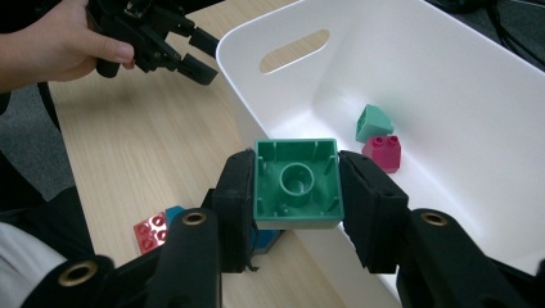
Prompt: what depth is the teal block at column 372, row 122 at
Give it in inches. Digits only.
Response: 12.0

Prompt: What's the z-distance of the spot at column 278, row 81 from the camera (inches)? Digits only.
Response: 11.5

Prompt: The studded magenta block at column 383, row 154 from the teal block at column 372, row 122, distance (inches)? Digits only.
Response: 1.5

